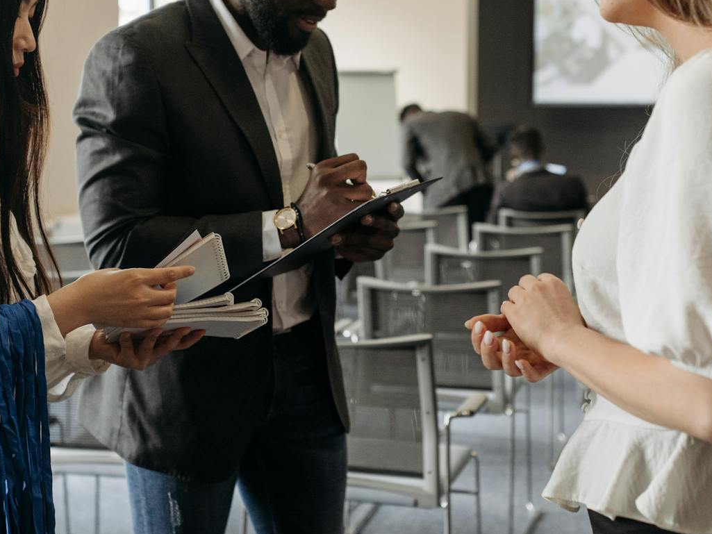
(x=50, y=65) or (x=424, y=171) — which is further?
(x=424, y=171)

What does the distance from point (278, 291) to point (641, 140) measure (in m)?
0.89

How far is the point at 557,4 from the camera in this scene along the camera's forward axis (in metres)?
11.5

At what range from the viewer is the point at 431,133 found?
7.94 m

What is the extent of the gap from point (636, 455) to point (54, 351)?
0.72m

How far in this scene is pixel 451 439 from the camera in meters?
4.63

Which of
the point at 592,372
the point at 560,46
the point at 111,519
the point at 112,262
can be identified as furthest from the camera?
the point at 560,46

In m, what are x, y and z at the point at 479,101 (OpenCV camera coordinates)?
(1.51, -2.04, 12.53)

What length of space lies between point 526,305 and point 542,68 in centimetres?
1098

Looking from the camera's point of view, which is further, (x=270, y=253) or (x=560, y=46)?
(x=560, y=46)

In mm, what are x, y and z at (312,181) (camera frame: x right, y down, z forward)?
(-72, -141, 1682)

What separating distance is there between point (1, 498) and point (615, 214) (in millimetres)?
820

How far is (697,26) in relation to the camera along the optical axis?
1.03 meters

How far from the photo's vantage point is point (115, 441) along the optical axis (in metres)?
1.72

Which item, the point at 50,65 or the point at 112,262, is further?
the point at 50,65

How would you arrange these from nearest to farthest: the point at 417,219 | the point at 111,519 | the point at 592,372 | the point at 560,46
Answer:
the point at 592,372 < the point at 111,519 < the point at 417,219 < the point at 560,46

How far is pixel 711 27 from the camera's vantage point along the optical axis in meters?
1.02

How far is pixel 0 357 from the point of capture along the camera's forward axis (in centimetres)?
124

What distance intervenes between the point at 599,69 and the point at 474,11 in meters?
1.73

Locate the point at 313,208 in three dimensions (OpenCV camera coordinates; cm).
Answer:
(-7, -10, 167)

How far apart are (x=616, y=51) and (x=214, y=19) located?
1050 centimetres

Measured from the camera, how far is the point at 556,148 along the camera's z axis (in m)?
12.5

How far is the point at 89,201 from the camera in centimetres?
166
